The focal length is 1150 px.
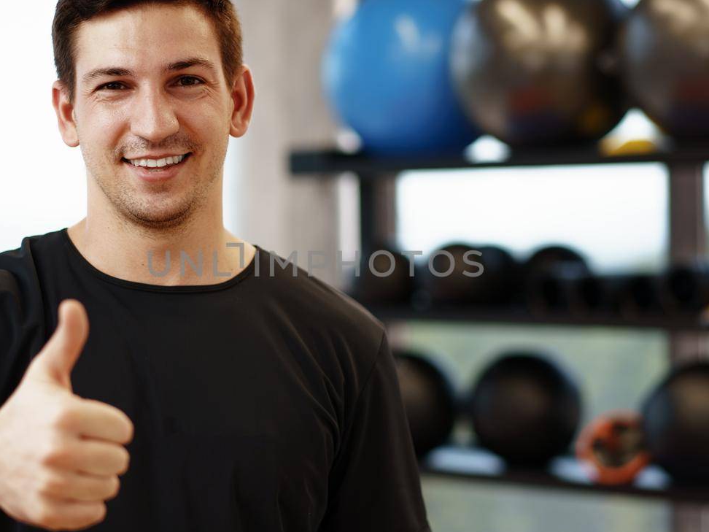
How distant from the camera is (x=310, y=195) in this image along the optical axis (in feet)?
12.4

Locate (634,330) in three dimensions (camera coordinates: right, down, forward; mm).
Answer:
(689, 158, 2858)

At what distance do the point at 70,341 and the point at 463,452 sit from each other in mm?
2329

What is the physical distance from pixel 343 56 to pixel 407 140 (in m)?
0.29

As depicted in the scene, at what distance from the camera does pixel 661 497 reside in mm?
2789

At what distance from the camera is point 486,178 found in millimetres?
3737

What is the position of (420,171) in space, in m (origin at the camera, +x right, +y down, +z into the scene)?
(0.20, -0.28, 3.43)

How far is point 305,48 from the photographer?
3.75 metres

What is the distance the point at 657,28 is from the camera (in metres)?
2.53

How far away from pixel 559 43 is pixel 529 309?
71 centimetres

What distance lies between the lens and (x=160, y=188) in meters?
1.44

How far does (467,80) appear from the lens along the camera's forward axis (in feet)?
9.29

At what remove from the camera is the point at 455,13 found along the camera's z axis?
3.07 metres

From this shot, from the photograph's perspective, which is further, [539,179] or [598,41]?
[539,179]

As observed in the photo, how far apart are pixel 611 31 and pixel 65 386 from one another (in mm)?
2052

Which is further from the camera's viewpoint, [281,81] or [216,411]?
[281,81]

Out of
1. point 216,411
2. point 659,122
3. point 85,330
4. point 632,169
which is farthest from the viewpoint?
point 632,169

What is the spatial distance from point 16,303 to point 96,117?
26 cm

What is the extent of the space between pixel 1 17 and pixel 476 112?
1493 mm

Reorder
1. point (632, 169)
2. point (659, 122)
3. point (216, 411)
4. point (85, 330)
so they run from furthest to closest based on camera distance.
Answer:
point (632, 169)
point (659, 122)
point (216, 411)
point (85, 330)

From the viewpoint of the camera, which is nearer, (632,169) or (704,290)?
(704,290)

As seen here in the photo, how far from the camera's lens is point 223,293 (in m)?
1.52

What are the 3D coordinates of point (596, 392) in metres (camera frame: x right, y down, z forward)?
(0.75, 0.39, 3.58)
